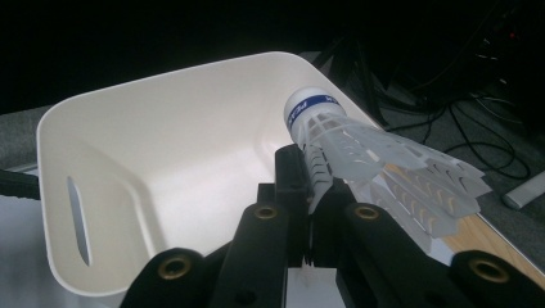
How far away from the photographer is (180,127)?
326 millimetres

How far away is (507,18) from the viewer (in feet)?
4.923

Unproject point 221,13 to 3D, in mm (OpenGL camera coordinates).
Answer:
(-216, 603, -1196)

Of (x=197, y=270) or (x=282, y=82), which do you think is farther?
(x=282, y=82)

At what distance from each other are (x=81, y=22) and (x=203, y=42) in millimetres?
461

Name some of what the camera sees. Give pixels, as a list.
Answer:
- shuttlecock [359,154]

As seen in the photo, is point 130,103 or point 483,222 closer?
point 130,103

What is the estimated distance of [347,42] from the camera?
1.395 meters

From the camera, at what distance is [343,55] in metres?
1.440

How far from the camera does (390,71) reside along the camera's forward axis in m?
1.364

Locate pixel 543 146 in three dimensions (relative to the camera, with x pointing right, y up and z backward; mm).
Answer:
(1387, 34, -1422)

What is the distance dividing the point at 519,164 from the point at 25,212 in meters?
1.792

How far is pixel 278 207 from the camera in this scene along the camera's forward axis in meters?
0.073

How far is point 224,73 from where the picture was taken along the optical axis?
30.6cm

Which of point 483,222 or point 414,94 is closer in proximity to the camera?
point 483,222

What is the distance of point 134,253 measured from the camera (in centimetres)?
29.1

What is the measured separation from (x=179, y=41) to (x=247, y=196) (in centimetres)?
107.3

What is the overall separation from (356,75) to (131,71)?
1112 millimetres
